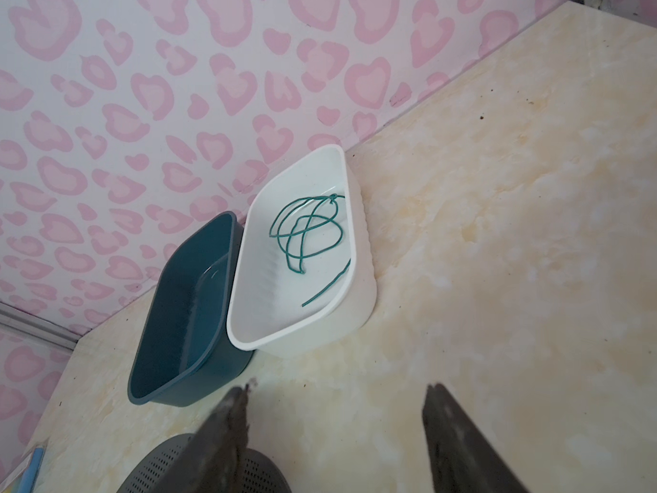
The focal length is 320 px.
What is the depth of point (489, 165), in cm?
33.9
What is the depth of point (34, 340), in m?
0.75
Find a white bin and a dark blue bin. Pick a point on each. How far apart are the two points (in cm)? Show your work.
White bin: at (267, 311), depth ~ 38.8 cm
Dark blue bin: at (194, 281), depth ~ 54.6 cm
Difference in the image plane ~ 15.7 cm
Depth difference = 54.6 - 38.8 = 15.8 cm
Total distance = sqrt(difference in the image plane**2 + depth difference**2) = sqrt(15.7**2 + 15.8**2) = 22.3 cm
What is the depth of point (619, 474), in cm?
17.3
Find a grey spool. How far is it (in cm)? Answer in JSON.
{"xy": [264, 471], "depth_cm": 28.4}
